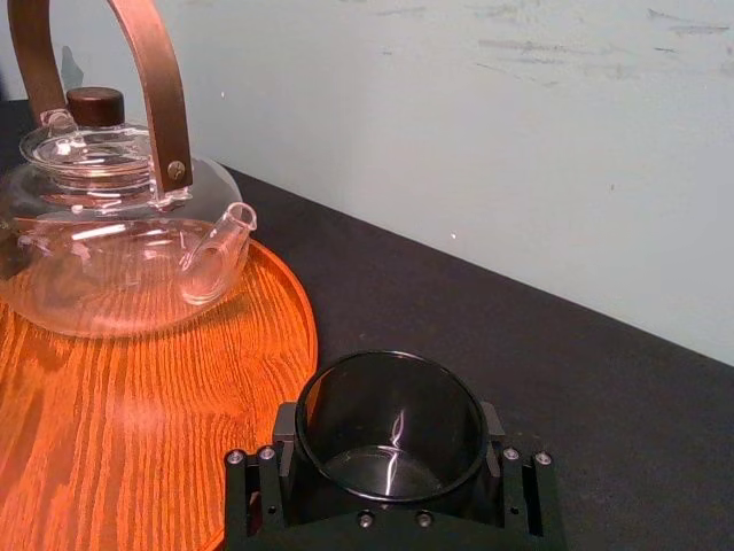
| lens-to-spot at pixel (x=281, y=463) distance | 6 inches |
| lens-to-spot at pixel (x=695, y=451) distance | 9 inches |
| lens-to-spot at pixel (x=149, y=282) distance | 10 inches |
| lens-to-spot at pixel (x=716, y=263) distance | 11 inches |
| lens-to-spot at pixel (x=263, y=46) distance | 17 inches |
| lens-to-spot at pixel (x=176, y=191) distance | 9 inches |
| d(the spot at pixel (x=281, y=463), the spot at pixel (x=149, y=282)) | 6 inches |
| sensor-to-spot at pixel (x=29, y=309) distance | 10 inches |
